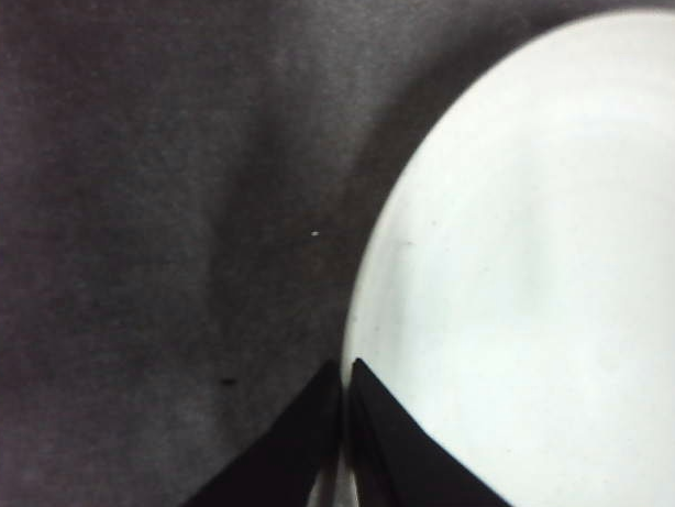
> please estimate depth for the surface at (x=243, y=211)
Somewhere near 141 mm.
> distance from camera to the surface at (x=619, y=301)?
Looks like 169 mm.
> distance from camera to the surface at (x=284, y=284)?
It's roughly 143 mm from the lens.
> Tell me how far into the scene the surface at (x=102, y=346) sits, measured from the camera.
It's about 131 mm away.
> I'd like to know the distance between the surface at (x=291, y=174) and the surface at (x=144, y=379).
Straight line: 69 mm.
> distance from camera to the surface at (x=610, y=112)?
Looks like 162 mm.
